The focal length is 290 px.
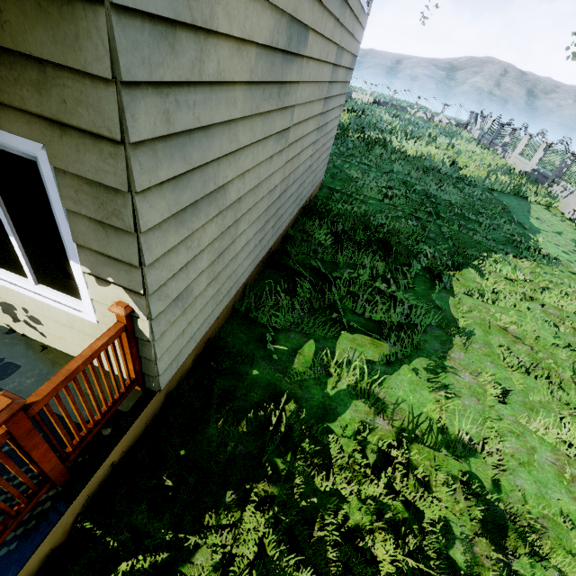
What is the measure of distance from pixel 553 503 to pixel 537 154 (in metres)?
21.6

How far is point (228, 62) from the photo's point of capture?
6.44 feet

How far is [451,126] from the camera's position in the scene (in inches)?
1393

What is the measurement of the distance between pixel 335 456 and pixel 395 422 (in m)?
0.93

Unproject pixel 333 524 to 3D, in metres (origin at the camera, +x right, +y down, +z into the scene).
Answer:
(0.41, 2.13, 2.59)

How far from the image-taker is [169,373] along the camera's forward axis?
286cm

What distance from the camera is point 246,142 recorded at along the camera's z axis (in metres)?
2.67

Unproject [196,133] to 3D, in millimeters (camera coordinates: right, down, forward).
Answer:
(-607, -1026, 1914)

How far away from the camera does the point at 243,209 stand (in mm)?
3221

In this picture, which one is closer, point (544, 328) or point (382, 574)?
point (382, 574)

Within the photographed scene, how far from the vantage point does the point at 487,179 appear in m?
15.1

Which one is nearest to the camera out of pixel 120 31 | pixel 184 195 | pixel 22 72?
pixel 120 31

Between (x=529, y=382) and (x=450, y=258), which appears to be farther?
(x=450, y=258)

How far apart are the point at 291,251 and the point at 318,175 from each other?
9.87 feet

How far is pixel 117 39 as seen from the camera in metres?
1.17

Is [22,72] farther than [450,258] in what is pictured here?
No

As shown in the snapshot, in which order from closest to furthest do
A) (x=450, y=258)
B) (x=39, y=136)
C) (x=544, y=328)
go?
1. (x=39, y=136)
2. (x=544, y=328)
3. (x=450, y=258)

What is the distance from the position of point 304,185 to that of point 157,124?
16.9 feet

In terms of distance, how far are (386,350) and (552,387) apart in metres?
2.56

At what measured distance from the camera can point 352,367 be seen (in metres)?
3.73

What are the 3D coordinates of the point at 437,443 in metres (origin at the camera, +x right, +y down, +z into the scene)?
(1.73, 1.80, 3.33)

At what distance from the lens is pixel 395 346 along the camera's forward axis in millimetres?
4246

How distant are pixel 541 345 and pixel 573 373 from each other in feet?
1.96
